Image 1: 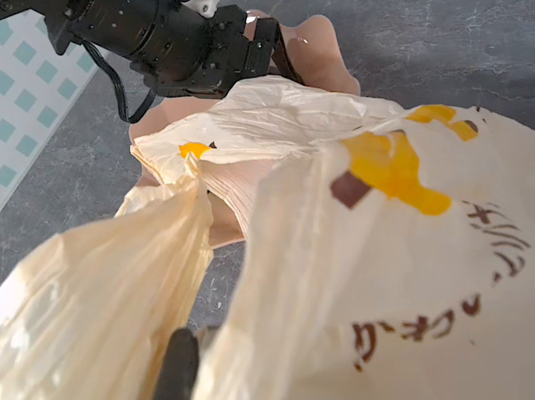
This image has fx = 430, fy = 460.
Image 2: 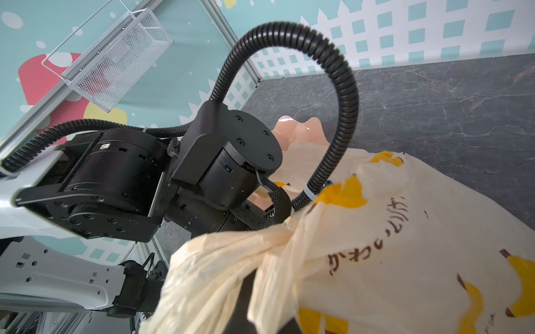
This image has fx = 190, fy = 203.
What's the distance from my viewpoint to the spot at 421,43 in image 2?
The camera is separated from the spot at 421,43 in image 2 by 42.8 cm.

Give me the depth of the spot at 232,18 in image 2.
Seen from the camera, the spot at 232,18 in image 2 lies at a depth of 68.9 cm.

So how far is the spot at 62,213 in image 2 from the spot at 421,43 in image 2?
The 3D distance between the spot at 62,213 in image 2 and the spot at 421,43 in image 2 comes to 65.0 cm.

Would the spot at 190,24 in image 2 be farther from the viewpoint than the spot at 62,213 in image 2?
yes

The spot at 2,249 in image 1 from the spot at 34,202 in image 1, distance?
The actual distance between the spot at 2,249 in image 1 and the spot at 34,202 in image 1 is close to 7.5 cm.

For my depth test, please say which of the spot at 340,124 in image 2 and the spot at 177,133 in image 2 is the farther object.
Given the spot at 340,124 in image 2 and the spot at 177,133 in image 2, the farther one from the lens is the spot at 177,133 in image 2.

